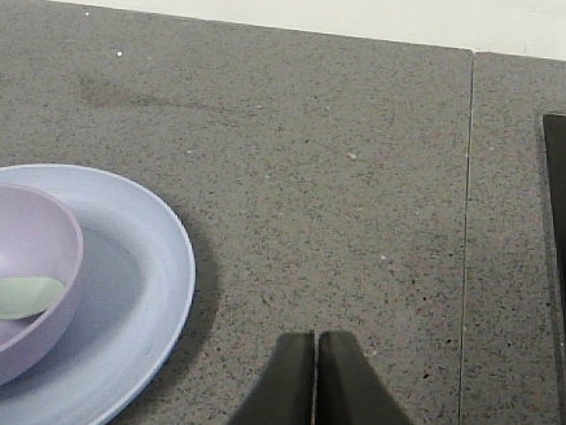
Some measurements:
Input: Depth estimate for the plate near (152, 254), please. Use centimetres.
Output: Depth: 42.0 cm.
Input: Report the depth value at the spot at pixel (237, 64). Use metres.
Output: Depth: 0.620 m.
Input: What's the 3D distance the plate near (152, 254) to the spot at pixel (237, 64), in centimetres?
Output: Approximately 26.6 cm.
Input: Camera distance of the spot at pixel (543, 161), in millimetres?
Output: Looks like 506 mm.
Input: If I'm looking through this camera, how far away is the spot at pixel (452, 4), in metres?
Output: Looks like 0.622 m.
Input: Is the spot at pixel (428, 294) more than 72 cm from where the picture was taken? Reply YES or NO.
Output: NO.
